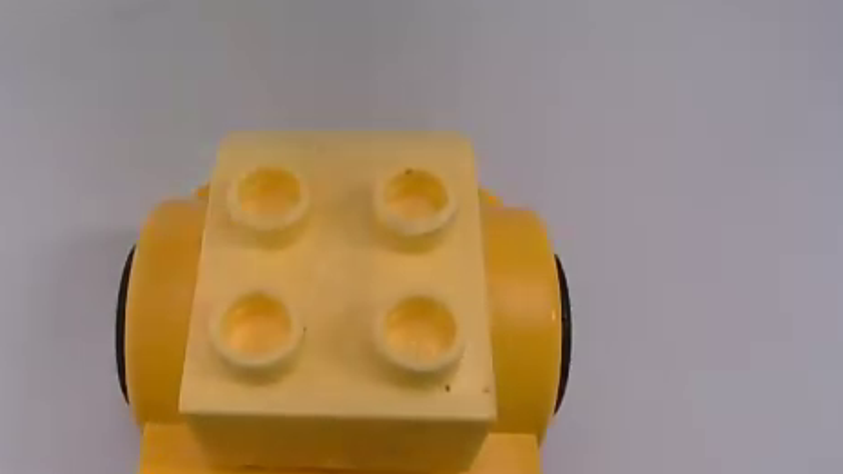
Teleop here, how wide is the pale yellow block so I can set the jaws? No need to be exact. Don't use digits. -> Three centimetres
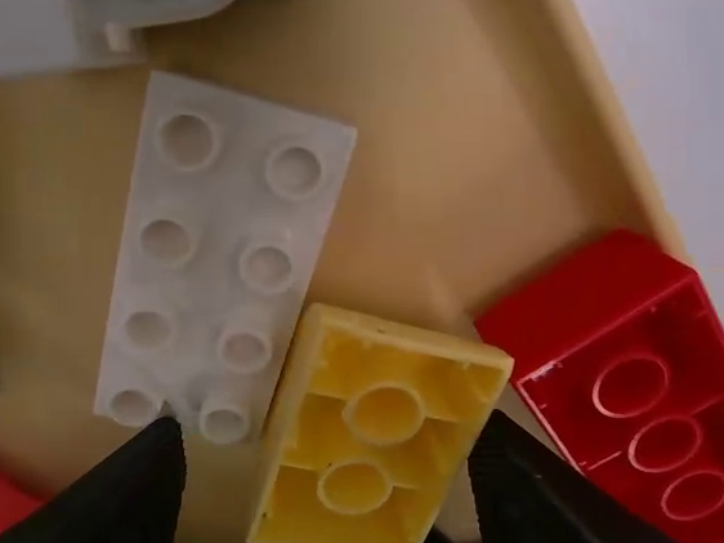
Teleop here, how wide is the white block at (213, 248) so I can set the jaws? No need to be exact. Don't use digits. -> Three centimetres
